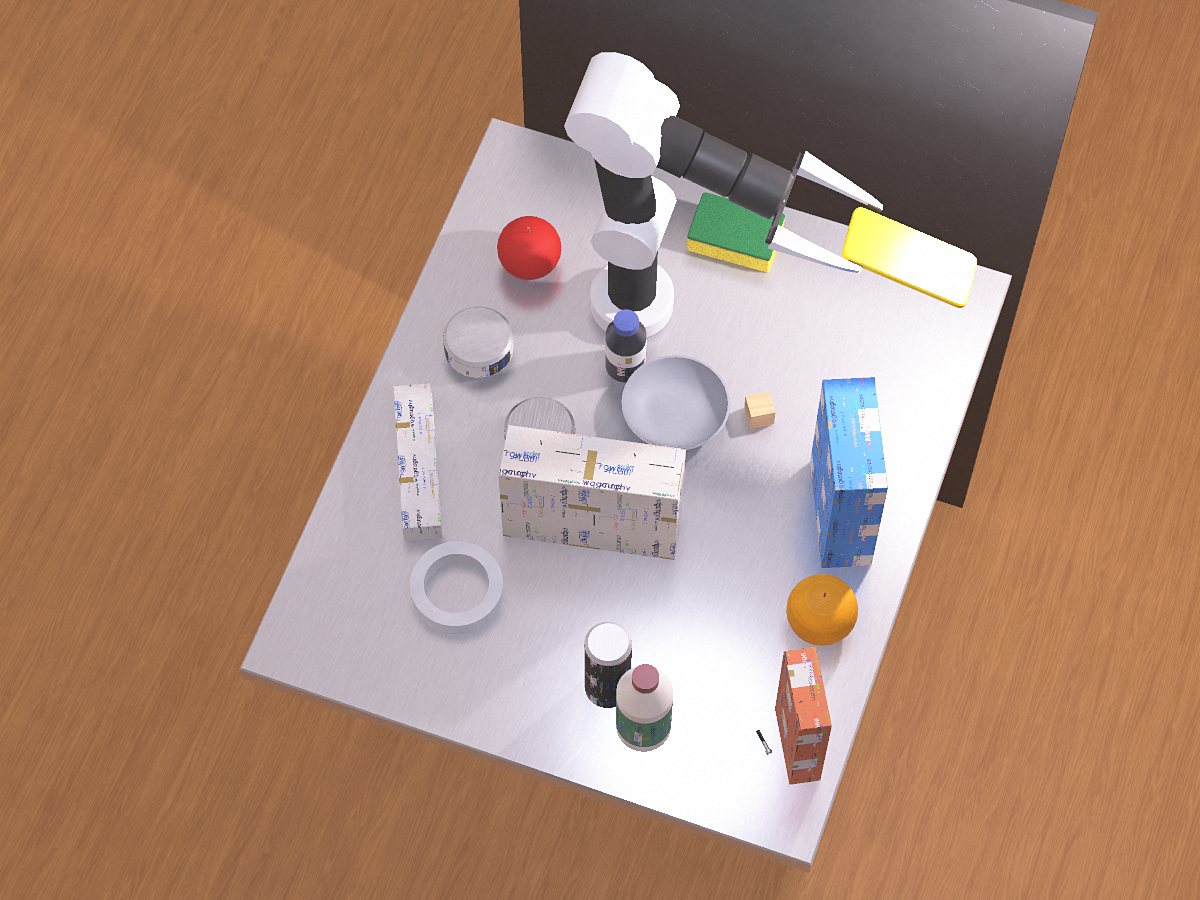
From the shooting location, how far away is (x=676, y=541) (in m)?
3.165

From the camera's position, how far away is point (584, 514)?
310.6 cm

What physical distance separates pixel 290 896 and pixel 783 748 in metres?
1.134

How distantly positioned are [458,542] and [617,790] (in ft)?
1.156

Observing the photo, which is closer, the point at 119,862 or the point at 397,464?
the point at 397,464

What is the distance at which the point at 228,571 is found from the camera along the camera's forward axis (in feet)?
13.671

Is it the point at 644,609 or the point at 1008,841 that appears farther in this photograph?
the point at 1008,841

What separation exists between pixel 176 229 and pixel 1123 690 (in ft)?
5.580

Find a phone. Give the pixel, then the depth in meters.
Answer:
[910, 257], 3.032 meters

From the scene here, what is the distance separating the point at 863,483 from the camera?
2995 millimetres

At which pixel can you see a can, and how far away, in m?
(478, 342), 3.273 m

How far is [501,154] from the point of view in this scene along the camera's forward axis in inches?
135.44

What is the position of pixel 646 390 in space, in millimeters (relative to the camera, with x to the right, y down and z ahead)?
(56, -72, 3274)

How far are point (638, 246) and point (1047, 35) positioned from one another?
53.7cm

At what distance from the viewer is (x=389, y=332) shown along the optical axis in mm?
4362

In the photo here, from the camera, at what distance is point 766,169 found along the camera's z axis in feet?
9.825

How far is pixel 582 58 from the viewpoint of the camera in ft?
11.542

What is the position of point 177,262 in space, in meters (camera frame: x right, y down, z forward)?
(-0.693, -0.308, 4.423)

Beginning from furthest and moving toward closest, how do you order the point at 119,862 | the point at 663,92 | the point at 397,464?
the point at 119,862
the point at 397,464
the point at 663,92
